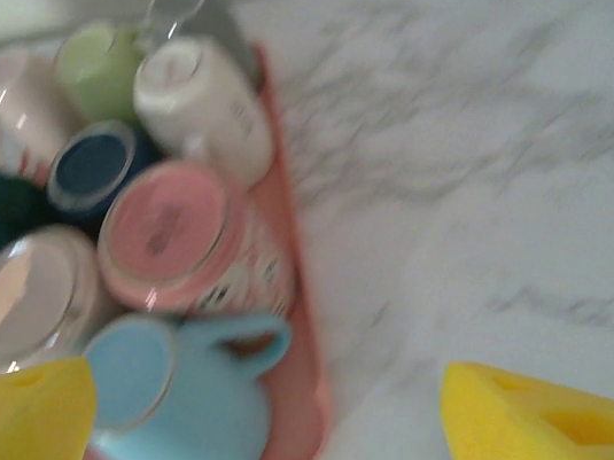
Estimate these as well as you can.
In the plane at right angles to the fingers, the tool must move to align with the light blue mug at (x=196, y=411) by 3.4 cm left and 10.6 cm down.
